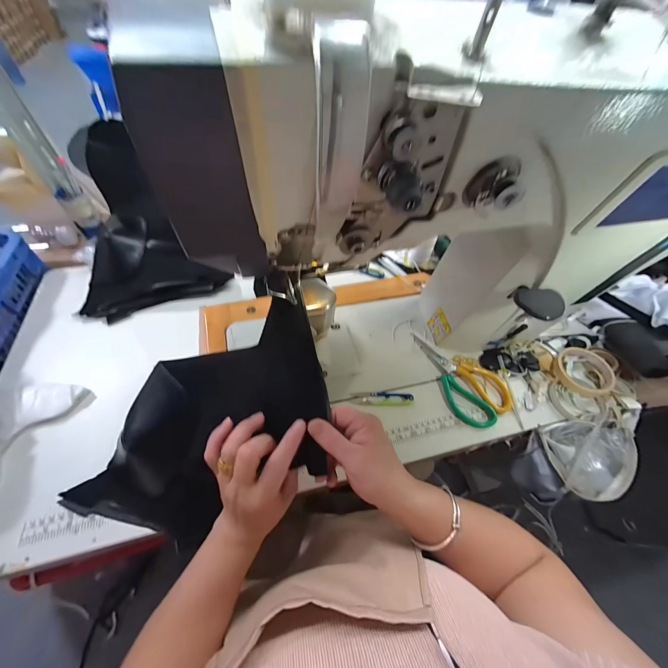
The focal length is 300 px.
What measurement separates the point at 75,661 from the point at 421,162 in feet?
4.305

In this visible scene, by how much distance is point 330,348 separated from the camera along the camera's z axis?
517 millimetres

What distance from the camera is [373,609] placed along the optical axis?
0.740 feet

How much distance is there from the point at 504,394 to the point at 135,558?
112.2cm

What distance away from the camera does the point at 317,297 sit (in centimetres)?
36.0

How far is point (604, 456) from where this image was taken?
48.7cm

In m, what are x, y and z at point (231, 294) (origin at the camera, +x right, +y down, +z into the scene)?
(-0.207, -0.080, 0.600)

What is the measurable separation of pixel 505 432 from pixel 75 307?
2.543 ft

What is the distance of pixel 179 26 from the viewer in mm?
128

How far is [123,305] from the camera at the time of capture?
551 mm

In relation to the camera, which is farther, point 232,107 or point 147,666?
point 147,666

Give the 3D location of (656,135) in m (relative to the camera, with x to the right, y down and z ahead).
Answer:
(0.243, -0.149, 0.225)

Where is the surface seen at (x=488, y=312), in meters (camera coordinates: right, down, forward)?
(0.239, -0.034, 0.464)

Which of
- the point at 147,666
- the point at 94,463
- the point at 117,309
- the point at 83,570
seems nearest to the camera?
the point at 147,666

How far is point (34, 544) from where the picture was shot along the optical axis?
34.7 cm

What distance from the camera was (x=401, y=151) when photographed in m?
0.162

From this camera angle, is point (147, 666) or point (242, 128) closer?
point (242, 128)

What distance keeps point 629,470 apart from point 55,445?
0.863 meters

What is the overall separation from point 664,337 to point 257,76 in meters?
0.717

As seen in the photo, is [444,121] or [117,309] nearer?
[444,121]

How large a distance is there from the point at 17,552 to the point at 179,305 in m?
0.392

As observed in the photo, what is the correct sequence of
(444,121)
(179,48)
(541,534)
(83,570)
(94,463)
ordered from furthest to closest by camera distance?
(541,534) > (83,570) > (94,463) > (444,121) > (179,48)

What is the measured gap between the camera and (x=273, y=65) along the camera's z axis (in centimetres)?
13.7
